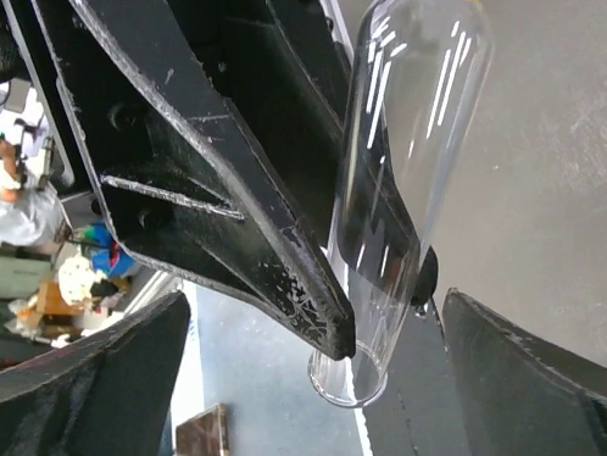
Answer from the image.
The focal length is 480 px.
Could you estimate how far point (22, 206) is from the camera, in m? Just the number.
2.989
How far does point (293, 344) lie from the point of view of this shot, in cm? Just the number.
57.7
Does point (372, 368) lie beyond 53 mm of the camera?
Yep
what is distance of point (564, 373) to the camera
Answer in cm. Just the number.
8.1
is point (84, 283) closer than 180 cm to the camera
Nope
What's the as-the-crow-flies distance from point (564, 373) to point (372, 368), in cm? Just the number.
4.6
